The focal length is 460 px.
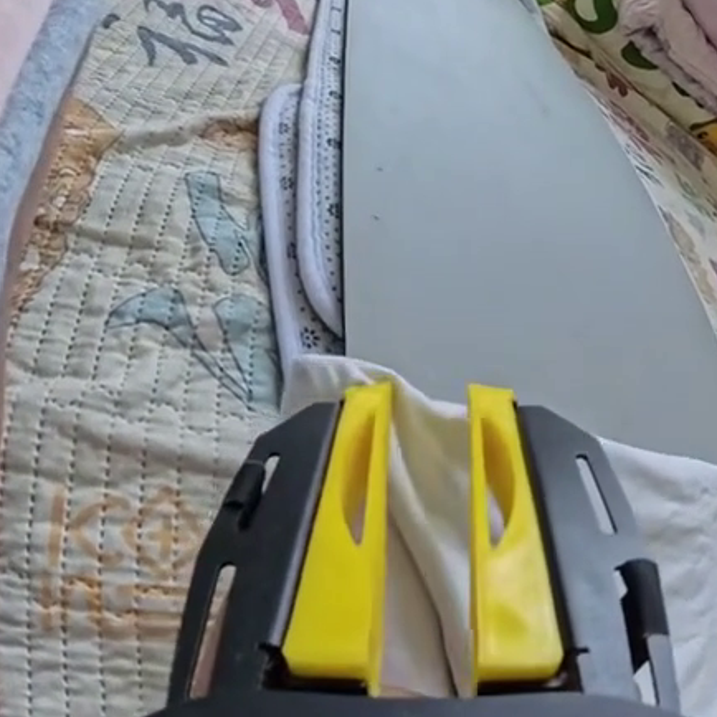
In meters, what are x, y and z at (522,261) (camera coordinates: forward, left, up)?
(0.337, -0.125, 0.076)

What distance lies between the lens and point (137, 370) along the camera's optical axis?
211mm

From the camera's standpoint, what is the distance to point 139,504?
0.603ft

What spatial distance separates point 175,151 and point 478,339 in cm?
23.6

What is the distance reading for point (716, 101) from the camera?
0.960 metres

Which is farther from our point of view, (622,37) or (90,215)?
(622,37)

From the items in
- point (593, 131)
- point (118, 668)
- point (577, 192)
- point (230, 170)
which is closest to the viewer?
point (118, 668)

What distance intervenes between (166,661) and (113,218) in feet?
0.747

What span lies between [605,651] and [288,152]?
13.28 inches

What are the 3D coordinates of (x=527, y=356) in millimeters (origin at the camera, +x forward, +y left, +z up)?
(285, -109, 2)

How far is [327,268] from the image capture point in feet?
0.866

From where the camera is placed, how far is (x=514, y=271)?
1.069 ft

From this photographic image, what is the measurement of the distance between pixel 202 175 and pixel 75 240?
0.307 feet

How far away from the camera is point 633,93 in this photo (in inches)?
40.35

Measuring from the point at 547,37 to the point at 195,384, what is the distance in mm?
1136

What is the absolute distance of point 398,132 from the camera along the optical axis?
0.357 meters

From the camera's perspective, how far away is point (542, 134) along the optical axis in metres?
0.506

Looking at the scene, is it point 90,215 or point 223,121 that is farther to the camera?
point 223,121

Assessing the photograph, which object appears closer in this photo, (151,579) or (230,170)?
(151,579)

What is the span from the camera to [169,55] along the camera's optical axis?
333 mm

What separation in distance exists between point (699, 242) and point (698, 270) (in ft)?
0.417

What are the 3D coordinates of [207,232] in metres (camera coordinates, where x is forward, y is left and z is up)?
(0.267, 0.091, 0.075)

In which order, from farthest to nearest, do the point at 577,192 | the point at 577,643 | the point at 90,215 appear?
the point at 577,192 > the point at 90,215 > the point at 577,643
